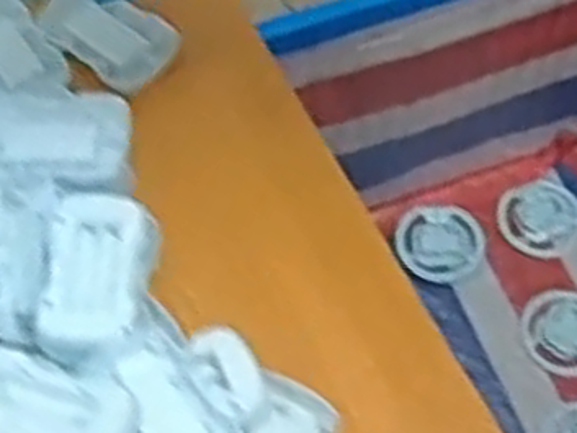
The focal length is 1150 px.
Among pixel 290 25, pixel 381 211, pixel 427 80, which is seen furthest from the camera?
pixel 381 211

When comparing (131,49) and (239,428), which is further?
(131,49)

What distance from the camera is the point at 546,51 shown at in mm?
1366

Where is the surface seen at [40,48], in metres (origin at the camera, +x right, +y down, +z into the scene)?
(-0.159, -0.107, 0.726)

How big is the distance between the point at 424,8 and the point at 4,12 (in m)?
0.600

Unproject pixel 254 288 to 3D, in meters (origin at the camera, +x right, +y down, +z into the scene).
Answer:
(-0.019, 0.039, 0.639)

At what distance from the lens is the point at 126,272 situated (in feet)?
2.029

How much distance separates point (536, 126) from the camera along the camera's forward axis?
155.4cm

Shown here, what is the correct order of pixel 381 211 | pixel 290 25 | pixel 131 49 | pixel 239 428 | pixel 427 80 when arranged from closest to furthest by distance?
pixel 239 428, pixel 131 49, pixel 290 25, pixel 427 80, pixel 381 211

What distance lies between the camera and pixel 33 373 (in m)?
0.557

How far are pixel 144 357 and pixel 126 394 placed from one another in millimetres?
32

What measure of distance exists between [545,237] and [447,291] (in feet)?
0.512

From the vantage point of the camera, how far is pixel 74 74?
716 mm

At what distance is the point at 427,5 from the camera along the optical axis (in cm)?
123.0

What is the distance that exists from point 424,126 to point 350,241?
0.750m

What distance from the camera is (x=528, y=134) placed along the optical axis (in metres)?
1.568

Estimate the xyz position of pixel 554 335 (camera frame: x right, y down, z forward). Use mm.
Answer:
(327, 145, 1451)

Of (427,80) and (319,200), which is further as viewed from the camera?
(427,80)

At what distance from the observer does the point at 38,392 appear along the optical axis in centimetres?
55.4

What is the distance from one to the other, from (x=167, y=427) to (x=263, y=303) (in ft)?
0.326

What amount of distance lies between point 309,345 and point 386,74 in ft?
2.356

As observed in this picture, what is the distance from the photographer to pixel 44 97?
669 millimetres

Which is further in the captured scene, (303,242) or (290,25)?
(290,25)
